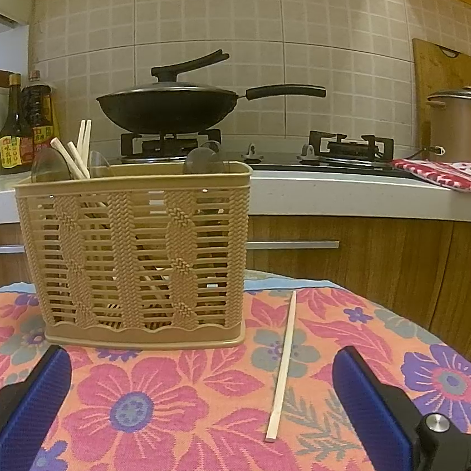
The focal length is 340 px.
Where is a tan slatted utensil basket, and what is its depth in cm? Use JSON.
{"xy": [136, 259], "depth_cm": 25.3}
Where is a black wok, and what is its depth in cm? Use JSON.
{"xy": [167, 106], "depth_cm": 60.3}
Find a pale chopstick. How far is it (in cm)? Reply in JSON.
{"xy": [290, 314], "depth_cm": 32.1}
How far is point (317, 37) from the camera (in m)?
0.849
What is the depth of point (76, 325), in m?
0.280
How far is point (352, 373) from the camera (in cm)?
8.9
